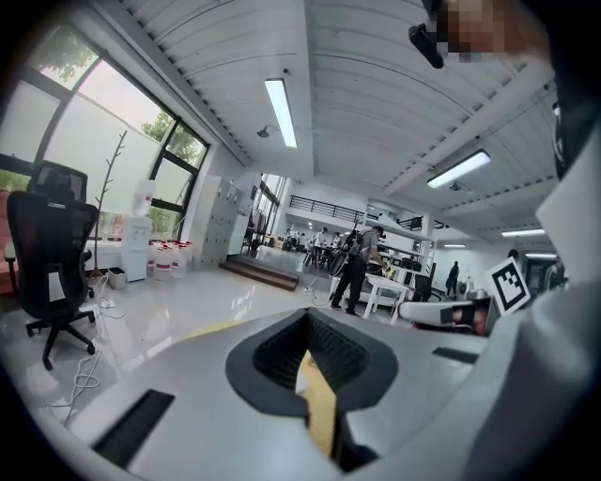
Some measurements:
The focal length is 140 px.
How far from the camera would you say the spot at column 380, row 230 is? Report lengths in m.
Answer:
Estimated at 2.13 m.
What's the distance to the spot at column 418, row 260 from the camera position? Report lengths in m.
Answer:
Estimated at 3.13 m.
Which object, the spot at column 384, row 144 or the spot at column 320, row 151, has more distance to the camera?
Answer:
The spot at column 320, row 151 is farther.
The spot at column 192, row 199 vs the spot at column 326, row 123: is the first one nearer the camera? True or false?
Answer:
False.
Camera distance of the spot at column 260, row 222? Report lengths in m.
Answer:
Looks like 4.22 m.
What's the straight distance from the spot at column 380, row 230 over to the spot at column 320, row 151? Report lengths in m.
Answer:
Around 1.94 m, point to point.
